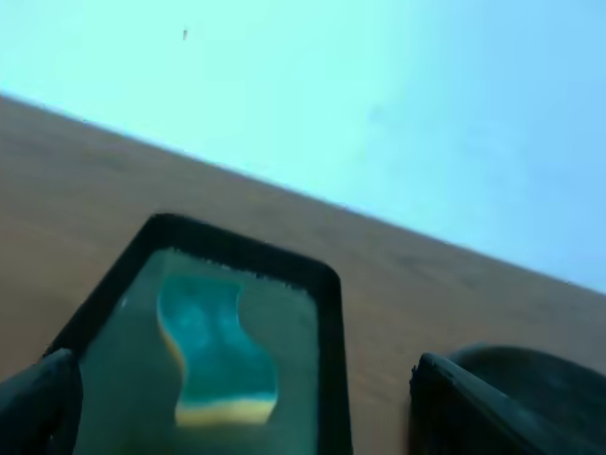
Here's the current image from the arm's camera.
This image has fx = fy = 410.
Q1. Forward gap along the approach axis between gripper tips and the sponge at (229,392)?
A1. It's 4.5 in.

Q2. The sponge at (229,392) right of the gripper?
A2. no

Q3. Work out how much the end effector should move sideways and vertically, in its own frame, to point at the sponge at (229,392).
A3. It's 0.4 in left and 5.2 in down.

